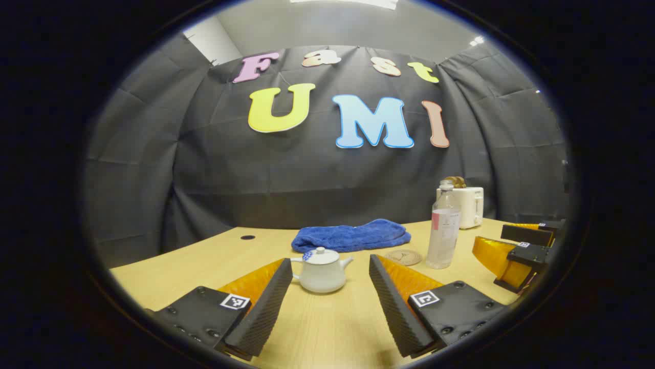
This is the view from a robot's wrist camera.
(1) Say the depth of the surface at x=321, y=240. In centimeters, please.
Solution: 45.0 cm
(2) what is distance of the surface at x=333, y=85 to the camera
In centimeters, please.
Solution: 69.5 cm
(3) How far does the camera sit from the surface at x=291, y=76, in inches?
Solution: 27.2 in
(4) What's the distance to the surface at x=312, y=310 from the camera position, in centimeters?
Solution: 18.4 cm
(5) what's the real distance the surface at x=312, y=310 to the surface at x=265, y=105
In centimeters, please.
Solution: 88.6 cm
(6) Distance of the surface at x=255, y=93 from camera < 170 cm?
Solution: yep
